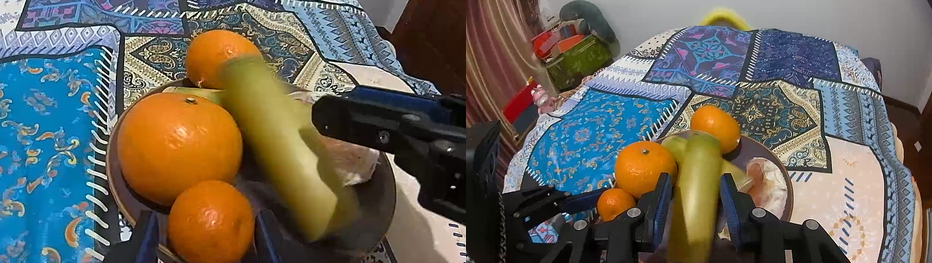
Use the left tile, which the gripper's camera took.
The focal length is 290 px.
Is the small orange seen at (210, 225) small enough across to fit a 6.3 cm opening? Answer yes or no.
Yes.
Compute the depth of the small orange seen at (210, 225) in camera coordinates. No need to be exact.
10 cm.
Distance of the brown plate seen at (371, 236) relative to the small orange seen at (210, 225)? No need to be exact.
10 cm.
